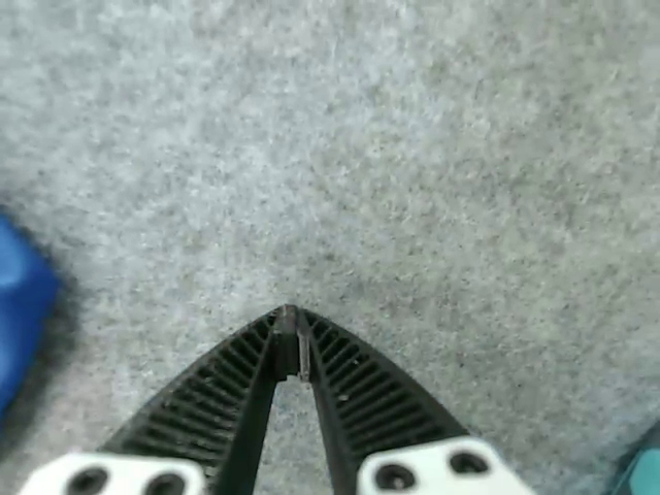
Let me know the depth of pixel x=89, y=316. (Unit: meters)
Approx. 0.124 meters.
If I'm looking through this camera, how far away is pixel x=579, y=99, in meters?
Approx. 0.121 meters.
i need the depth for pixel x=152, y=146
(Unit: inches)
Approx. 4.6 inches.
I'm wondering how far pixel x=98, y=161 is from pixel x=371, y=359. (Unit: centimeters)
Approx. 8.2 centimeters.
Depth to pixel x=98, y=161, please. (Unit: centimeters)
Approx. 11.8 centimeters.
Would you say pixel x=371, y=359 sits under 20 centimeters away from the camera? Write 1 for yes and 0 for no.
1
